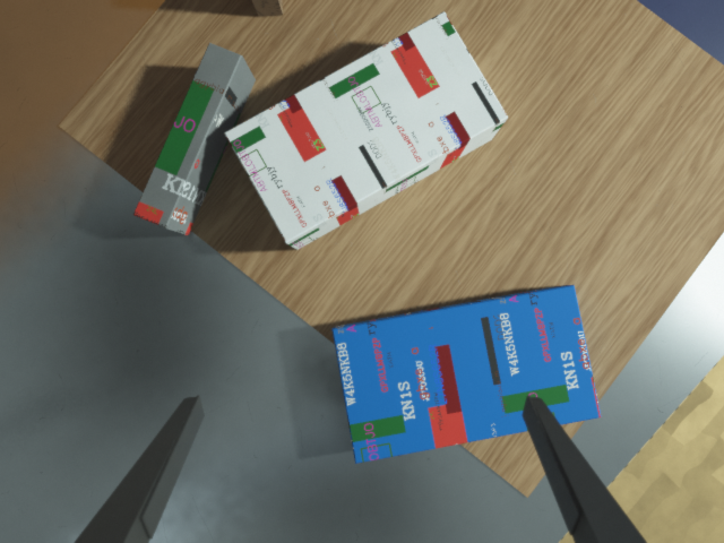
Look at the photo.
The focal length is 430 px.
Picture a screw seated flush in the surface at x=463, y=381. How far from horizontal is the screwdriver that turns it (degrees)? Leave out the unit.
90
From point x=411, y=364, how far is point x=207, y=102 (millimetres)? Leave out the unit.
201
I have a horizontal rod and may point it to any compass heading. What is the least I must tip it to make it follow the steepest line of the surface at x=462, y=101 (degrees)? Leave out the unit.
0
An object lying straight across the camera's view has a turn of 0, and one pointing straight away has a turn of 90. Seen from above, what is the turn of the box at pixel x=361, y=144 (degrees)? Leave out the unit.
30
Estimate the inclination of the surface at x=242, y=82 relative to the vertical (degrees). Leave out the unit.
0
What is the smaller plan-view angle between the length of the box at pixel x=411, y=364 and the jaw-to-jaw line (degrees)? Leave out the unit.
11
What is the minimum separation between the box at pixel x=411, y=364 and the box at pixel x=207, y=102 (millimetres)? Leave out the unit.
115
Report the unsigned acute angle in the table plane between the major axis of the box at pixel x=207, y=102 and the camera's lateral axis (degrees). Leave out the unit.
68
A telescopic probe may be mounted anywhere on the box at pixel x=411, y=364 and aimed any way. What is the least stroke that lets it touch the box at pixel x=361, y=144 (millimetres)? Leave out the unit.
57
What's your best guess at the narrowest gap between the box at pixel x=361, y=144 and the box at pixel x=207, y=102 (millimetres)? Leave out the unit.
12
